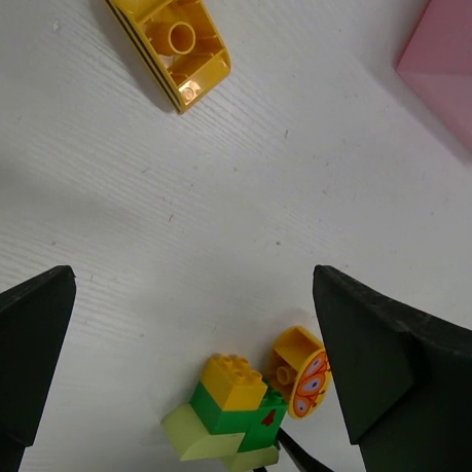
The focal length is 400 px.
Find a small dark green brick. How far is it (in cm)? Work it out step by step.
Location: (220, 421)
Endpoints: (190, 400), (247, 429)
Size in the image = √((247 − 190)² + (429 − 400)²) = 64 px
Real size ≈ 4.4 cm
Depth = focal length × real size / size in the image = 400 × 4.4 / 64 = 27.5 cm
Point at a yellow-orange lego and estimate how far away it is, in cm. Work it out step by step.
Location: (237, 387)
Endpoints: (209, 359), (257, 408)
Size in the image = √((257 − 209)² + (408 − 359)²) = 69 px
Real size ≈ 4.7 cm
Depth = focal length × real size / size in the image = 400 × 4.7 / 69 = 27.2 cm
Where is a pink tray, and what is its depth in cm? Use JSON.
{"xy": [467, 58], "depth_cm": 23.1}
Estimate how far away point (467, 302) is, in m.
0.46
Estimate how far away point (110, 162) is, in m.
0.20
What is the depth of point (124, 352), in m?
0.24
